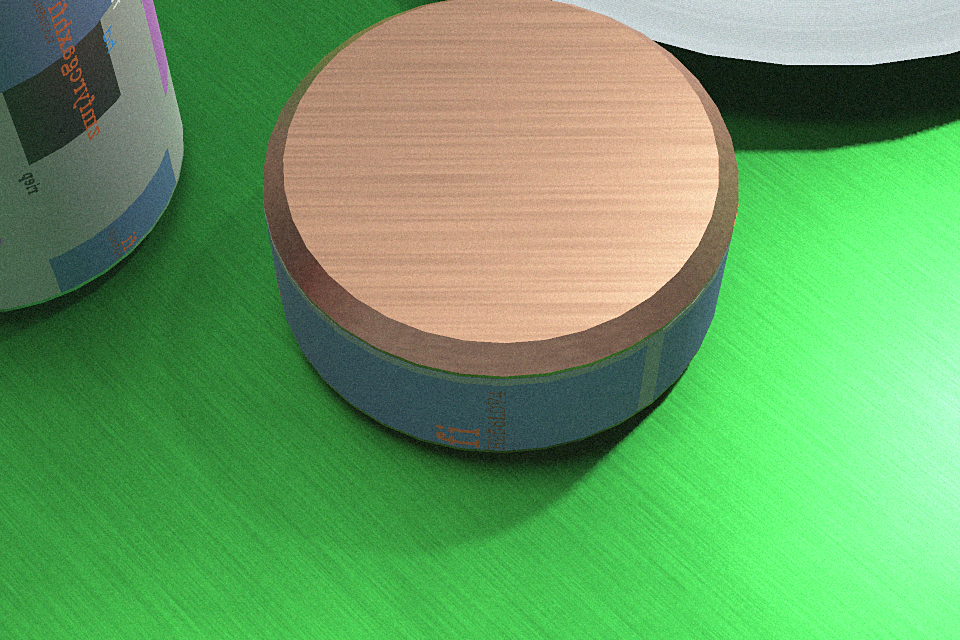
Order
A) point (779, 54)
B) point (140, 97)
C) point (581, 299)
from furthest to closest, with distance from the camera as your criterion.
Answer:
1. point (779, 54)
2. point (140, 97)
3. point (581, 299)

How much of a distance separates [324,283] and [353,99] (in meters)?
0.04

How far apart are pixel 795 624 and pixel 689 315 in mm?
56

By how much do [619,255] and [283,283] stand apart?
61 mm

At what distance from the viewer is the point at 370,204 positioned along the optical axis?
0.948 ft

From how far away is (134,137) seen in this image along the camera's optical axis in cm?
30.3

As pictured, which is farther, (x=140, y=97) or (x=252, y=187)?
(x=252, y=187)

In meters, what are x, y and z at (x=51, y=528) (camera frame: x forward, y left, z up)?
(0.294, 0.076, -0.037)

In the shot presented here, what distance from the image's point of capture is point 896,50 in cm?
33.0

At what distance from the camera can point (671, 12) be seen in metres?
0.34

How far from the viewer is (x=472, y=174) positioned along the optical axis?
11.51 inches

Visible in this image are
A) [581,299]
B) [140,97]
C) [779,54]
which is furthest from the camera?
[779,54]

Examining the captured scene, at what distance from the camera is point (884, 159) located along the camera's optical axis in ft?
1.11

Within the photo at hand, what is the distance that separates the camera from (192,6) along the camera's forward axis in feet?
1.18

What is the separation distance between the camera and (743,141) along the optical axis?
341mm

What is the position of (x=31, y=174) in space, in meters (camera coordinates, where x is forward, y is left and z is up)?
(0.286, 0.077, 0.025)

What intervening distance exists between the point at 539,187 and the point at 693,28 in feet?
0.21

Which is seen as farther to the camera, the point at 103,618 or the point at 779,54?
the point at 779,54

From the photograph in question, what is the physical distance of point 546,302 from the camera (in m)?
0.28

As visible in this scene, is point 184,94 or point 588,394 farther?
point 184,94

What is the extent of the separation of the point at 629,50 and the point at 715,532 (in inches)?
3.52

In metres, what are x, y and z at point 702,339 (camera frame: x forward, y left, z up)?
(0.307, -0.041, -0.004)

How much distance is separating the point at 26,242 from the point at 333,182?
57 millimetres
